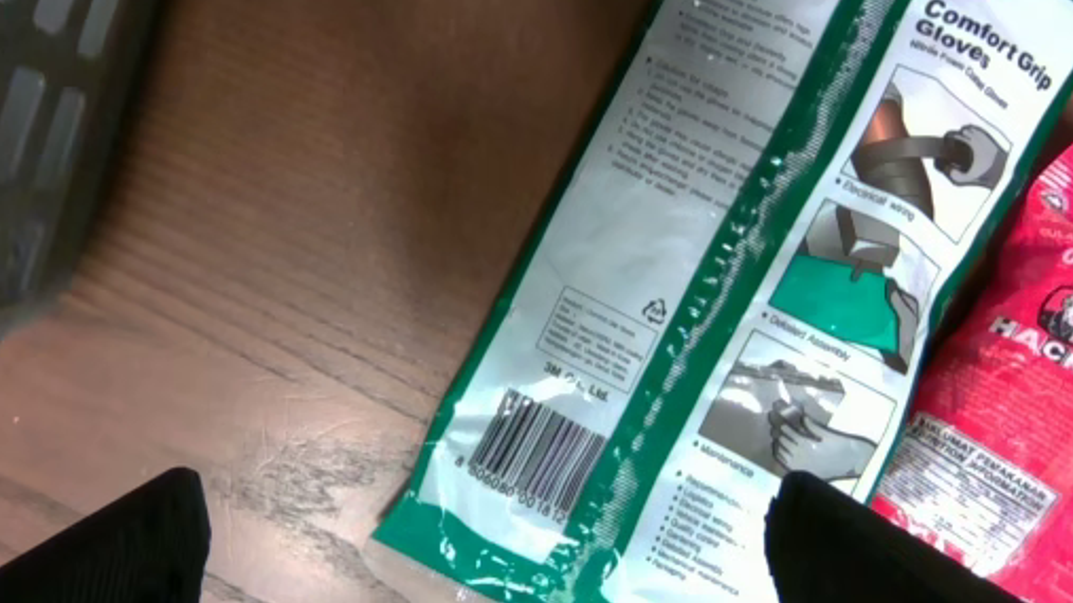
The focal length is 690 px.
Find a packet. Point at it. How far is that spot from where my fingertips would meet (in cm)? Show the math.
Where the fingertips would meet: pixel (476, 509), depth ≈ 9.5 cm
Packet: pixel (866, 45), depth ≈ 21.5 cm
Ahead = object depth − fingertip depth = 21.5 − 9.5 = 12.0 cm
Right of the fingertips ≈ 12.2 cm
Down from the fingertips ≈ -10.3 cm
Total distance = √(ahead² + right² + down²) = √(12.0² + 12.2² + (-10.3)²) = 20.0 cm
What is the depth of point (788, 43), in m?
0.218
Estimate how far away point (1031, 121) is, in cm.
22.0
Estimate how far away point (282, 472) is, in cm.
23.1
